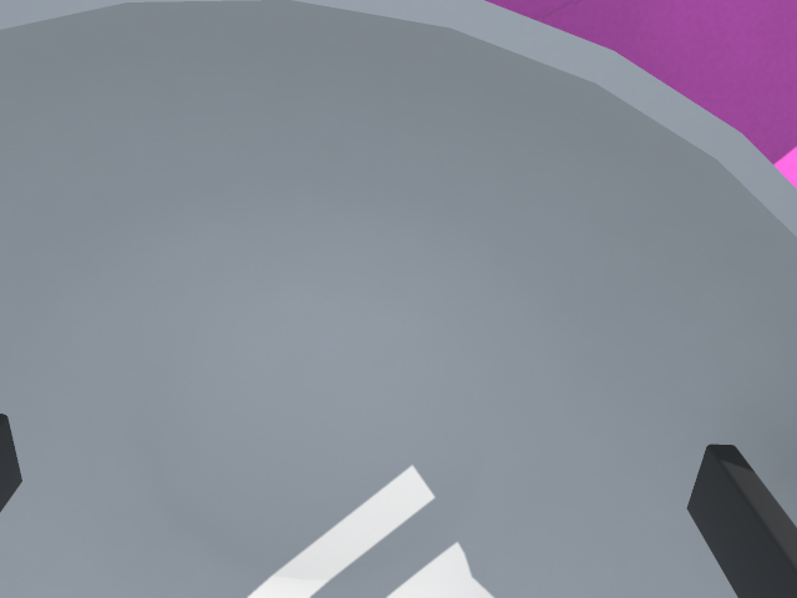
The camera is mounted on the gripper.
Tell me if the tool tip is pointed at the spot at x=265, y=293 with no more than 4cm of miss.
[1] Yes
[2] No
[1]
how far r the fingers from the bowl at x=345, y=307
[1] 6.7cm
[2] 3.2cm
[2]
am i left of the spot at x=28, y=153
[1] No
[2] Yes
[1]
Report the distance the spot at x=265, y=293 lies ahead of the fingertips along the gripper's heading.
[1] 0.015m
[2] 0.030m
[2]
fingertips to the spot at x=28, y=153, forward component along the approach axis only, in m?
0.009m
